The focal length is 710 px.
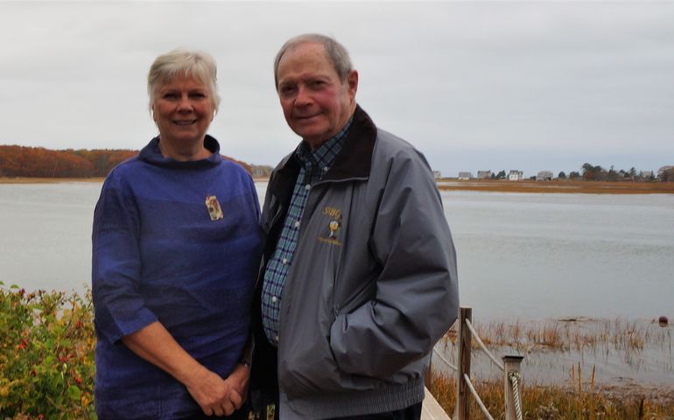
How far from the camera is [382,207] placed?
2.27m

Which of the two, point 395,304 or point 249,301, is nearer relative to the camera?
point 395,304

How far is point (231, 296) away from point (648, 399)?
8789 millimetres

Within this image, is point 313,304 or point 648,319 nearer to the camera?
point 313,304

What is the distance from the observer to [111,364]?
2.48 m

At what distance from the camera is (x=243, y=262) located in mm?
2645

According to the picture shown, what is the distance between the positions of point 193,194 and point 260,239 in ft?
1.08

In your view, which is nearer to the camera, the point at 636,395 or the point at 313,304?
the point at 313,304

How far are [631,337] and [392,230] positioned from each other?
12.6 meters

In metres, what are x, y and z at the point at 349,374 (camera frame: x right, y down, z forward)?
(0.04, 0.54, 2.33)

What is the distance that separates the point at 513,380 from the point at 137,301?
2170 mm

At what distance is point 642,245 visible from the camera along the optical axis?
101 feet

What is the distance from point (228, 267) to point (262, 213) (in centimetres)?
35

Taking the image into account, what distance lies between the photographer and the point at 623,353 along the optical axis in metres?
12.3

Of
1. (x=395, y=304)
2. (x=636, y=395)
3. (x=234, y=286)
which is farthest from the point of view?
(x=636, y=395)

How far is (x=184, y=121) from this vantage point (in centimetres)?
252

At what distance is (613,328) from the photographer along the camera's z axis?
14695mm

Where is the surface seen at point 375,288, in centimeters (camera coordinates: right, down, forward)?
(13, 26, 235)

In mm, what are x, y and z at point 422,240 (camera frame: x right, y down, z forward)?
(265, 94, 2209)

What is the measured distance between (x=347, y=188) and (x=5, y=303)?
3.58 m

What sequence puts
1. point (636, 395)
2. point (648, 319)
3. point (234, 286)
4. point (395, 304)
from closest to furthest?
point (395, 304)
point (234, 286)
point (636, 395)
point (648, 319)

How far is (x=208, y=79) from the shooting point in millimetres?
2525

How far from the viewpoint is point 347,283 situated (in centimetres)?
232
